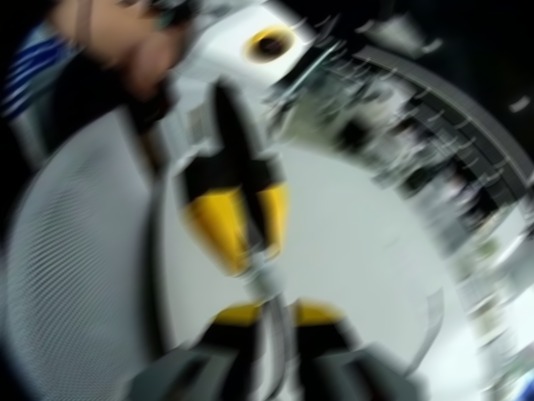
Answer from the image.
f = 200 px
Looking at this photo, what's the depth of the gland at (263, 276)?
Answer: 10.7 centimeters.
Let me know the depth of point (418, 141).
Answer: 268.0 centimeters.
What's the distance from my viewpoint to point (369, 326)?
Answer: 27.1 centimeters.
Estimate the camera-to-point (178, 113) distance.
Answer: 9.3 centimeters.
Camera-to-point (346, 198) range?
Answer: 55.6 centimeters.
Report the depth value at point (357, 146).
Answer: 328.9 centimeters.
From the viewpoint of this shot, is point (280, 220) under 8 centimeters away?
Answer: No.
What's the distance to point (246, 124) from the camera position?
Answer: 13.2 centimeters.
